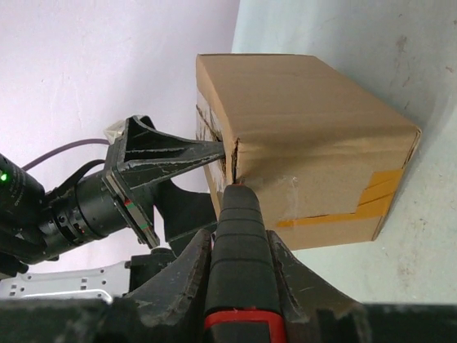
Not the length, the width: how wide is the box?
=> 4.6 inches
